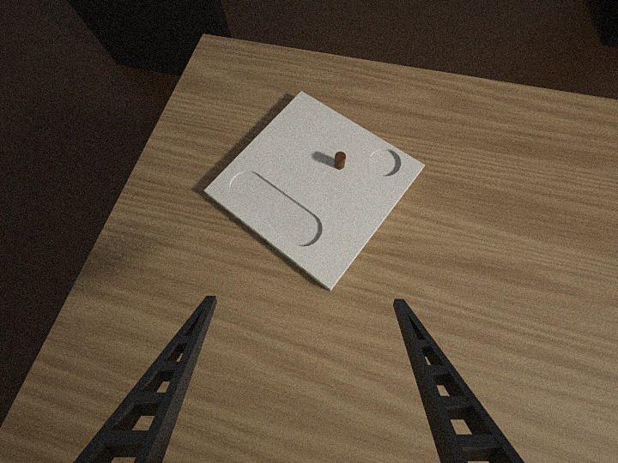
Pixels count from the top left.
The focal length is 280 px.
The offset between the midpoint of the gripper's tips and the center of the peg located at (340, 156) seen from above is 0.15 metres.
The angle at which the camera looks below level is 72°.
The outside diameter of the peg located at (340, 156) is 0.01 metres.
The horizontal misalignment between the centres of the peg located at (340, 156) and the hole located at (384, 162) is 0.05 metres.
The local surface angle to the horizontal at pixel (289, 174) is 0°.
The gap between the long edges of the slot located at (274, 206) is 0.04 metres.
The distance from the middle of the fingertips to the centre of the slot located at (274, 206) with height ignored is 0.11 metres.
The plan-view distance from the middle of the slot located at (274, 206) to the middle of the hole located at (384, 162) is 0.12 metres.
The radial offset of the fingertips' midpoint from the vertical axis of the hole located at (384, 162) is 0.17 metres.
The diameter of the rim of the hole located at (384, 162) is 0.03 metres.
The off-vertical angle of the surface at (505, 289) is 90°.
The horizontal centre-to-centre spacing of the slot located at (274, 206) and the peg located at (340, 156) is 0.08 metres.
